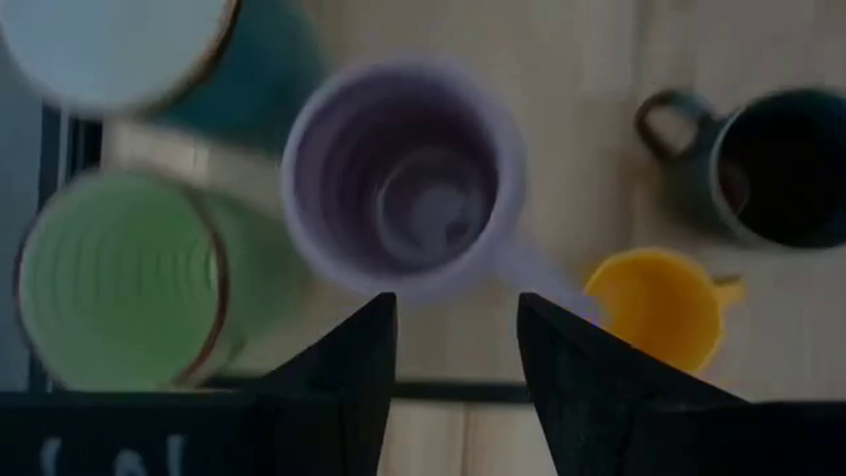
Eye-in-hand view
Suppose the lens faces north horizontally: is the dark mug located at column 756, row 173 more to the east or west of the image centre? East.
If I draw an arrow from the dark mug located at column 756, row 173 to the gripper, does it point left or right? Left.
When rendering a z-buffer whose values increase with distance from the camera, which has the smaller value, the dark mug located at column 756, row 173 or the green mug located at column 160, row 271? The green mug.
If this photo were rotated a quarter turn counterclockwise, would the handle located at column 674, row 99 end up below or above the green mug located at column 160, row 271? Above.
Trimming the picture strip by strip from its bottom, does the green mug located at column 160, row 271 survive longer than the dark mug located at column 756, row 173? No.
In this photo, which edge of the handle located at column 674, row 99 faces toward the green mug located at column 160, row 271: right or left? Left.
